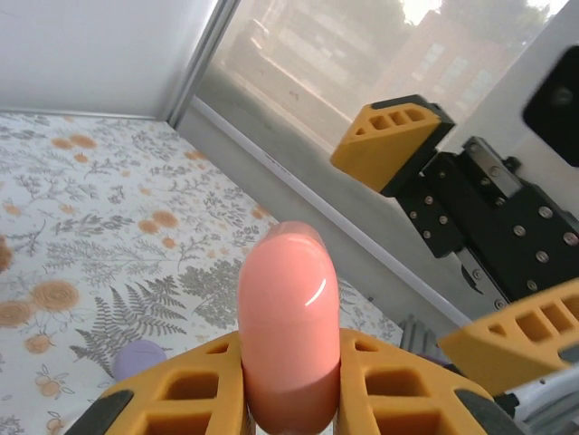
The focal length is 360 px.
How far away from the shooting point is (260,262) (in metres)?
0.07

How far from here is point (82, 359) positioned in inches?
12.85

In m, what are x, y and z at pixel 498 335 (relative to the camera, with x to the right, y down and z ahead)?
(0.077, 0.042, 0.127)

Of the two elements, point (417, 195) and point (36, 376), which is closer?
point (417, 195)

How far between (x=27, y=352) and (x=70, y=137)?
0.40 metres

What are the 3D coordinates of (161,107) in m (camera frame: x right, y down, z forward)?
(-0.309, -0.275, 0.884)

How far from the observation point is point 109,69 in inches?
27.42

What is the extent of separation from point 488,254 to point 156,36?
766 mm

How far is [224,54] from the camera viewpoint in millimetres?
864

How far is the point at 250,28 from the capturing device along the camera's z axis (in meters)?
0.82

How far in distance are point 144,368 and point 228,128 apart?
67.9 centimetres

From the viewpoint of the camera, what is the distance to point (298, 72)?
2.635 ft

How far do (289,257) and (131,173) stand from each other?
0.60 metres

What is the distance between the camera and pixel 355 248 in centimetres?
83.6

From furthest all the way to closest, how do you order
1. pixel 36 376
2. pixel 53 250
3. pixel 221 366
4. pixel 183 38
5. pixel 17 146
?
1. pixel 183 38
2. pixel 17 146
3. pixel 53 250
4. pixel 36 376
5. pixel 221 366

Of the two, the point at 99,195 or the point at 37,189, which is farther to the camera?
the point at 99,195

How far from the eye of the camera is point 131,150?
65.9cm
